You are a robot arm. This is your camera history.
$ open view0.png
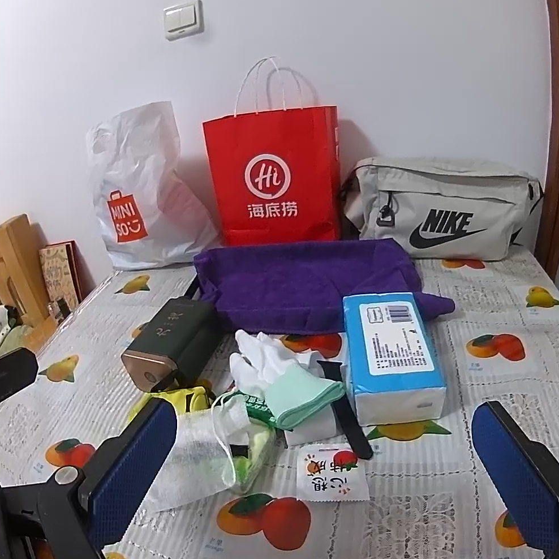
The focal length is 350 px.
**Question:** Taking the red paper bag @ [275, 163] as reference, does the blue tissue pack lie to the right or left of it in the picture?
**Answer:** Right.

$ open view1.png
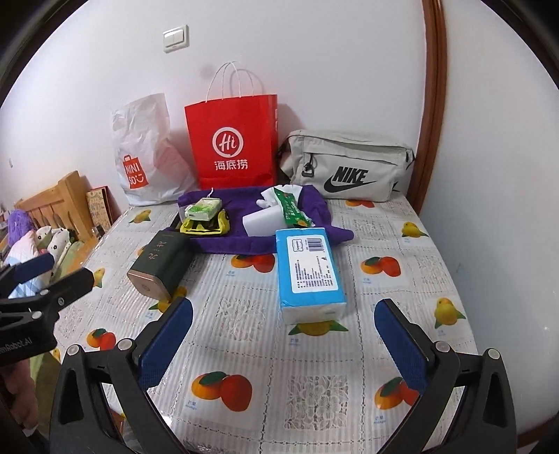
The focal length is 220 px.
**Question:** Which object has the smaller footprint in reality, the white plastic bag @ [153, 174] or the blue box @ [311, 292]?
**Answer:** The blue box.

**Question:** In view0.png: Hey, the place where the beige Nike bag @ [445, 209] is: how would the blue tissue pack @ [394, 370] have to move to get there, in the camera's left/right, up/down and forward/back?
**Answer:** Right by 14.4 cm, up by 22.8 cm and forward by 24.6 cm.

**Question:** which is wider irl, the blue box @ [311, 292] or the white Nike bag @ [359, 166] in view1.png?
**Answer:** The white Nike bag.

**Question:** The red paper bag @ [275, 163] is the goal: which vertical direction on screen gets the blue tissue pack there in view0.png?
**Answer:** Up.

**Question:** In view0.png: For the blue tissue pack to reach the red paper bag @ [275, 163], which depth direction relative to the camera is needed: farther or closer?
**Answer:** Farther.

